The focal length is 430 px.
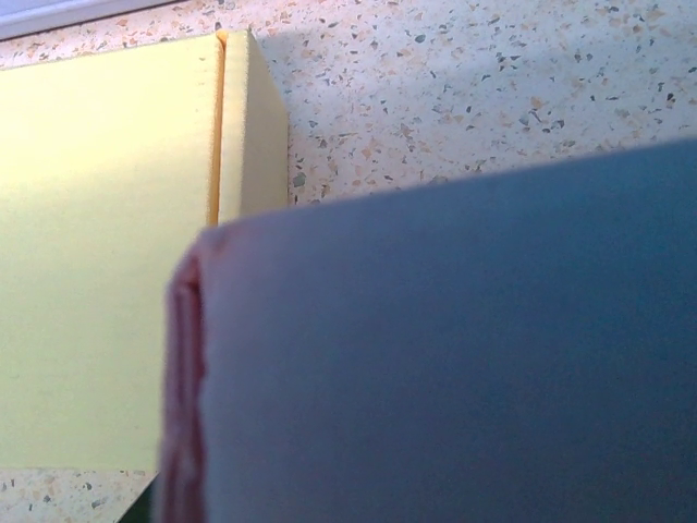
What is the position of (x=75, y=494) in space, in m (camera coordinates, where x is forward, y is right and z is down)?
(0.129, -0.084, 0.072)

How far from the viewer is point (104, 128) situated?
10.4cm

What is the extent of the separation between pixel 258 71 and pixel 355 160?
41mm

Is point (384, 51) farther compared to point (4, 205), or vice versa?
point (384, 51)

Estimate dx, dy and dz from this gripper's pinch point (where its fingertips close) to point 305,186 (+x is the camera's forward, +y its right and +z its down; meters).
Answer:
(0.044, -0.015, -0.058)

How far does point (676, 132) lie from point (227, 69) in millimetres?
124

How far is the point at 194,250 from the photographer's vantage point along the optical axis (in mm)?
93

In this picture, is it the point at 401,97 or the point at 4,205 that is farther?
the point at 401,97

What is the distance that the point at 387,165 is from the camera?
0.439ft

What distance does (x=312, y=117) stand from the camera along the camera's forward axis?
143mm

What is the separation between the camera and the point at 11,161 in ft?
0.35

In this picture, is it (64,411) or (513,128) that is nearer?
(64,411)

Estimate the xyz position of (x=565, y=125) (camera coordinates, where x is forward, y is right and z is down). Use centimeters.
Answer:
(12.6, 6.5, -4.0)

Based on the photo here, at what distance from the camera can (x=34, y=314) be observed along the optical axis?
0.314ft

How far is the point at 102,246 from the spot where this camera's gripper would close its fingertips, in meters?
0.07

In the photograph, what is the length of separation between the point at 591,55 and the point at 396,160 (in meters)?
0.07

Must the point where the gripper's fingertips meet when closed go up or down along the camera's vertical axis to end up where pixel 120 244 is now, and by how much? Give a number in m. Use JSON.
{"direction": "up", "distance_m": 0.038}

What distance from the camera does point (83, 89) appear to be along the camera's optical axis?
0.11m

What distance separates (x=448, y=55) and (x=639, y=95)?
0.191 ft

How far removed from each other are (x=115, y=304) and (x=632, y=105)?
149 millimetres

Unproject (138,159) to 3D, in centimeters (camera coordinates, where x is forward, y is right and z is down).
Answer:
(10.0, -5.0, -2.4)

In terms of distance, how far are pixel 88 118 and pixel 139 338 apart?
2.31 inches

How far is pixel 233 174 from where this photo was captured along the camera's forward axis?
9.5 cm

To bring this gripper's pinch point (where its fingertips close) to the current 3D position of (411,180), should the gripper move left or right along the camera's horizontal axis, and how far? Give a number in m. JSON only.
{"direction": "right", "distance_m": 0.018}

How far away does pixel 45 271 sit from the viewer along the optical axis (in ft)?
0.32
